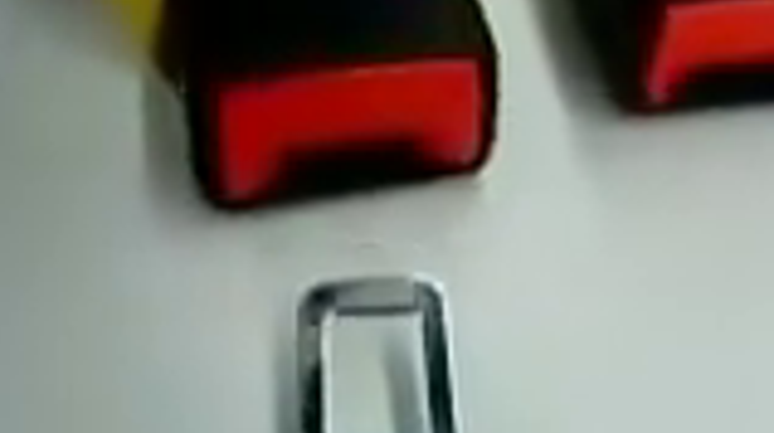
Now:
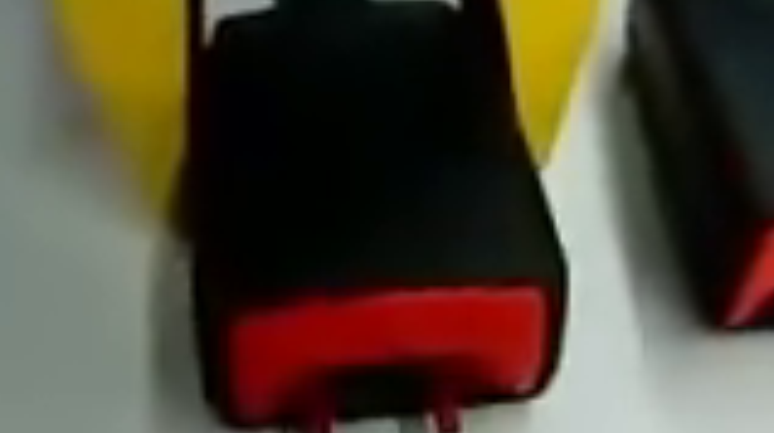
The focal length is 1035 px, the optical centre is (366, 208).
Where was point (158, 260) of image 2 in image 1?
[147, 94]
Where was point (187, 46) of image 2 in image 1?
out of view
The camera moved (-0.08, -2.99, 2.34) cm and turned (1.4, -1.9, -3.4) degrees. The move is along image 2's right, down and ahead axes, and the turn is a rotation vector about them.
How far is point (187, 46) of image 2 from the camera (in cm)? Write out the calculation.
In image 1: out of view, so can't triangulate
Depth ≈ 15.8 cm
